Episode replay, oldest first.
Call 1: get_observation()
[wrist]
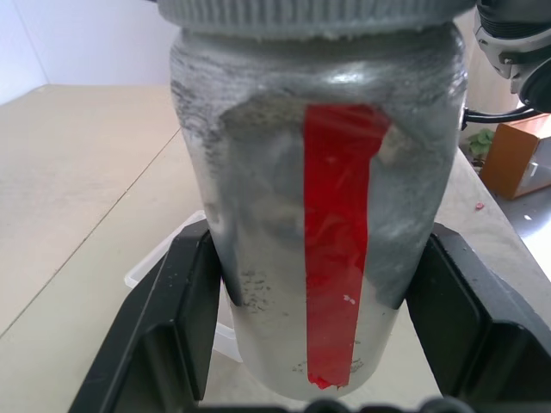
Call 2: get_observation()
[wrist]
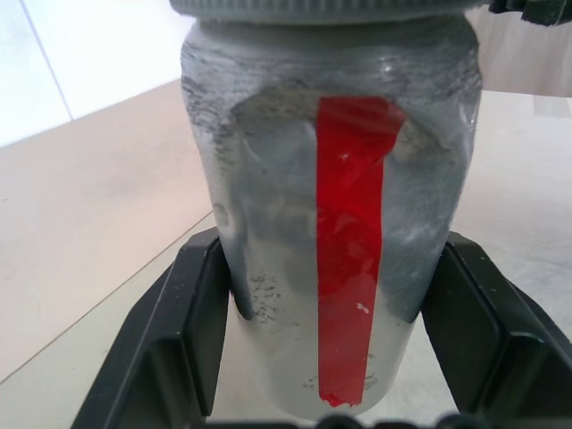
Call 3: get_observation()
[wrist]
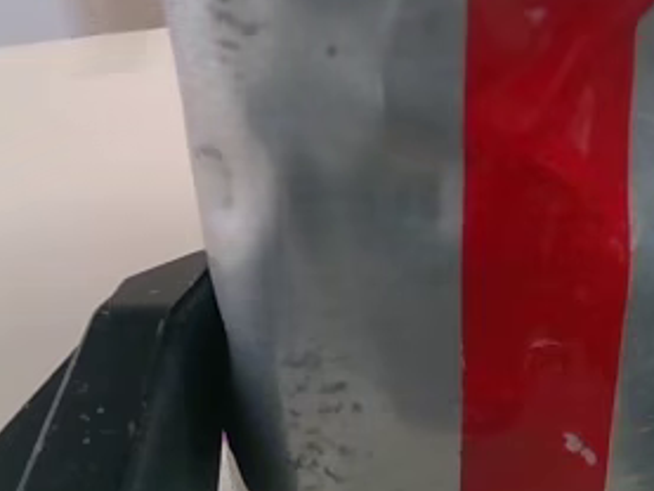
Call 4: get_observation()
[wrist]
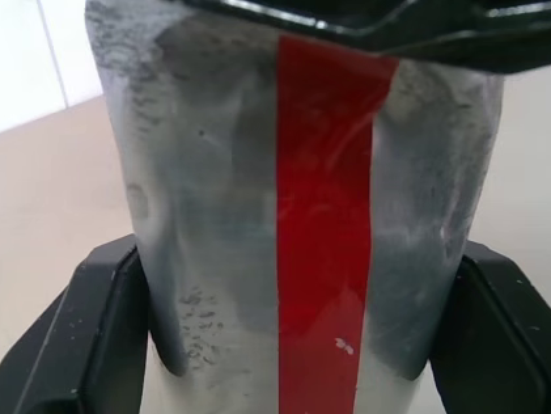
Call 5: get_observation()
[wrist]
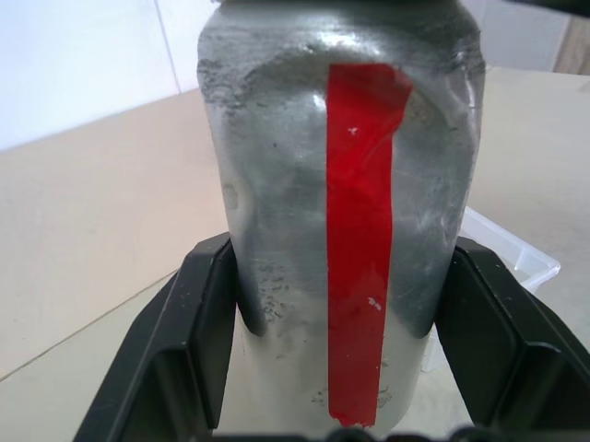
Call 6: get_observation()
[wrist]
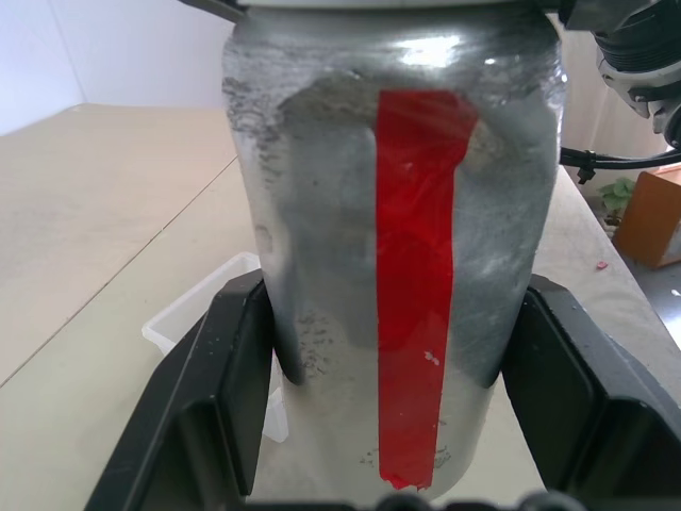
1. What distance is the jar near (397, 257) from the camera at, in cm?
6.3 centimetres.
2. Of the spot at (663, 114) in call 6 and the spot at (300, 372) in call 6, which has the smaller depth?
The spot at (300, 372) in call 6 is closest.
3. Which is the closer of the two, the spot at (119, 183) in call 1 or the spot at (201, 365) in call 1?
The spot at (201, 365) in call 1, I think.
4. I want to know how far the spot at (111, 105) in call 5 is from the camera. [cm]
About 56.6 centimetres.
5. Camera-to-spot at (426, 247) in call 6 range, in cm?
Looks like 6.2 centimetres.
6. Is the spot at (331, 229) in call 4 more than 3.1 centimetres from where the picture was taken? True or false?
True
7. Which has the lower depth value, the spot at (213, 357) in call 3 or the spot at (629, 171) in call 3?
That would be the spot at (629, 171) in call 3.
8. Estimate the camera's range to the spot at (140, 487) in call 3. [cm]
Depth: 6.5 centimetres.
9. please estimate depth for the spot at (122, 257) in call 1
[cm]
Depth: 27.5 centimetres.
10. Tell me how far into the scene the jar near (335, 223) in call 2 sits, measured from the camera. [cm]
5.9 centimetres.
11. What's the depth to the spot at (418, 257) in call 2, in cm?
Roughly 6.7 centimetres.
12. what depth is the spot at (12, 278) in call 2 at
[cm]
Roughly 25.4 centimetres.
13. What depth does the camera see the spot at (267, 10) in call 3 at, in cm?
Depth: 6.0 centimetres.
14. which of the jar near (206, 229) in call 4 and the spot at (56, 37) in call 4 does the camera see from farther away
The spot at (56, 37) in call 4 is farther.
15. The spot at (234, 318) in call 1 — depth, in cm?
Close to 9.3 centimetres.
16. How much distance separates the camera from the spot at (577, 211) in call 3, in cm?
Around 6.0 centimetres.
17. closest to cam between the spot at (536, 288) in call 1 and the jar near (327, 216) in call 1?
The jar near (327, 216) in call 1 is nearer the lens.
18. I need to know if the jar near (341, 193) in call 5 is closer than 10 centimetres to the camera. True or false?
True
